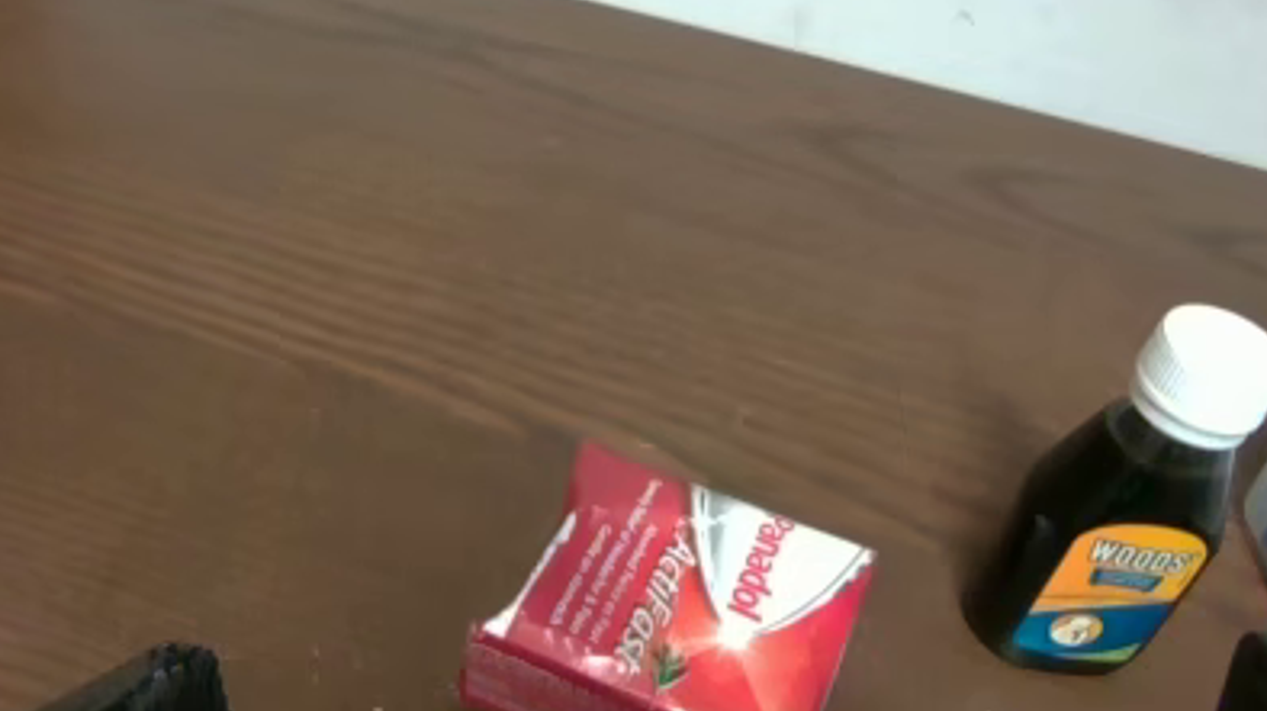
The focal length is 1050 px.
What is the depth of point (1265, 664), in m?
0.088
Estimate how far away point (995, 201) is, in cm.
50.6
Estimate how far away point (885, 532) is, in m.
0.329
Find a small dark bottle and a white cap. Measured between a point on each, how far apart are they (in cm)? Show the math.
Small dark bottle: at (1117, 526), depth ≈ 25.9 cm
White cap: at (1210, 368), depth ≈ 23.3 cm
Offset in the image plane ≈ 4.2 cm
Depth offset = 25.9 - 23.3 = 2.6 cm
Distance = √(offset in the image plane² + depth offset²) = √(4.2² + 2.6²) = 4.9 cm
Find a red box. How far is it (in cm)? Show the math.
Position in the image: (660, 654)
Opposite edges: (528, 582), (823, 694)
Apparent size = √((823 - 528)² + (694 - 582)²) = 316 px
Real size ≈ 7.4 cm
Depth = focal length · real size / apparent size = 1050 · 7.4 / 316 = 24.6 cm
